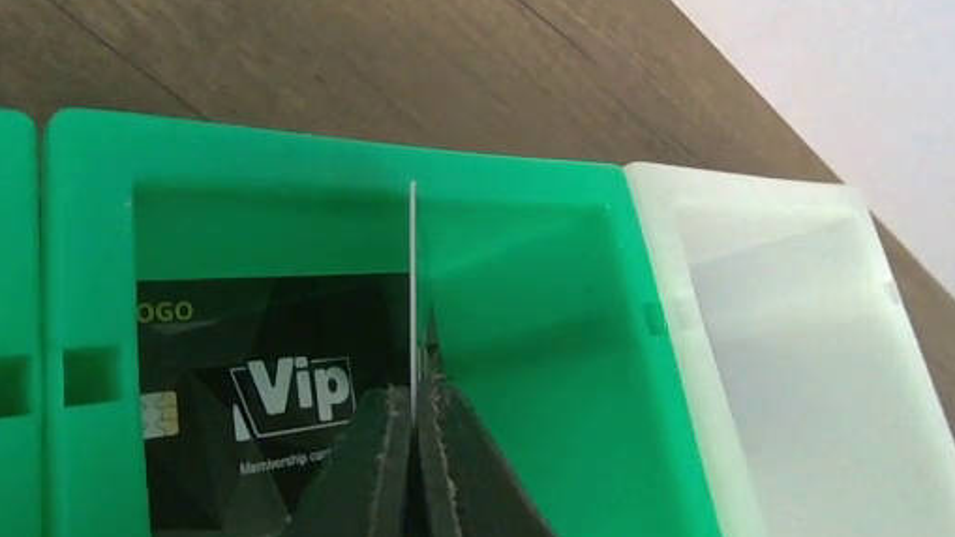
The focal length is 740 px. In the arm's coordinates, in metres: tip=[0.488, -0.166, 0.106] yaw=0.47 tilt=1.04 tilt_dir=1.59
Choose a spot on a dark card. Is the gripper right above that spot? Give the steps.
Dark card: pixel (257, 368)
Spot straight below the gripper: (203, 465)
Gap right in the picture: about 0.010 m
Gap up in the picture: about 0.021 m
Picture right, in the arm's axes = (cos(yaw), sin(yaw)) = (cos(0.47), sin(0.47)) = (0.892, 0.453)
Picture up, in the arm's axes = (-sin(yaw), cos(yaw)) = (-0.453, 0.892)
Move = gap right * picture right + gap up * picture up = 0.010 * (0.892, 0.453) + 0.021 * (-0.453, 0.892) = (-0.001, 0.023) m
Goal = tip + move = (0.488, -0.166) + (-0.001, 0.023) = (0.487, -0.143) m
Length of the move = sqrt((-0.001)^2 + 0.023^2) = 0.023 m
Lined up (within 0.02 m)? 0.023 >= 0.02, so no
